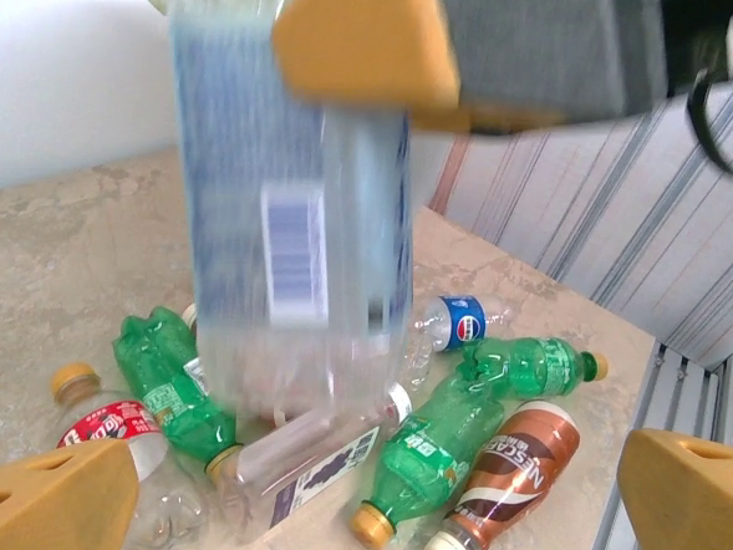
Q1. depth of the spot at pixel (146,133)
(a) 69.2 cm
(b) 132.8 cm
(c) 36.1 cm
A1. a

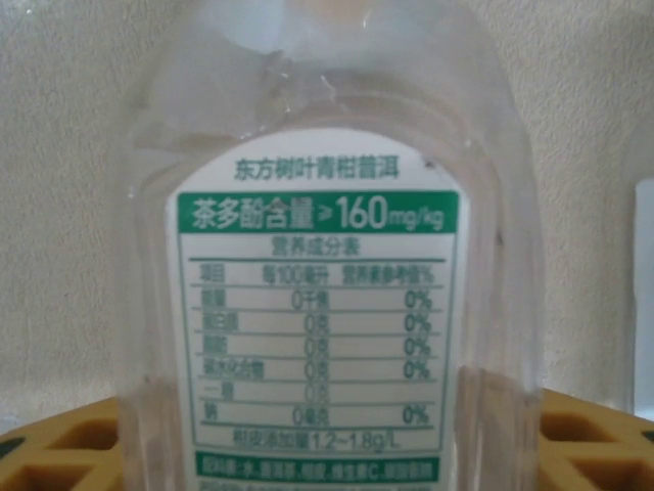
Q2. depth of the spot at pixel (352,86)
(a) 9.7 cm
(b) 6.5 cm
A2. a

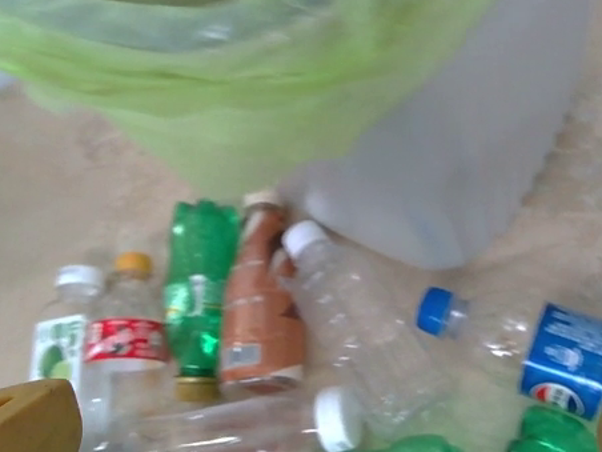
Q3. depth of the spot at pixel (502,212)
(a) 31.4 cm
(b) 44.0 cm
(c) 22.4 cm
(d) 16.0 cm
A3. a

